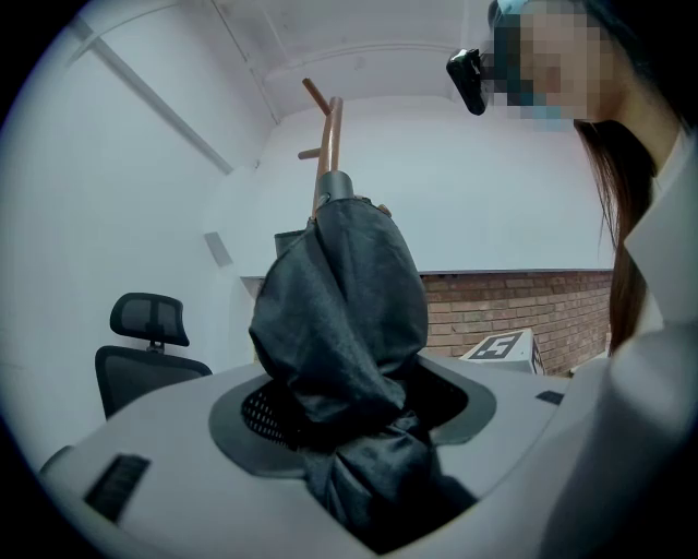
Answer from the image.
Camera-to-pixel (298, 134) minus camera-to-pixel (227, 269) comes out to 22.9cm.
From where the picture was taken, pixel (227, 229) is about 88.4cm away.
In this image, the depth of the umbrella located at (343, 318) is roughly 7.0cm.
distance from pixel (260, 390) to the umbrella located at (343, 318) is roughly 5.4cm
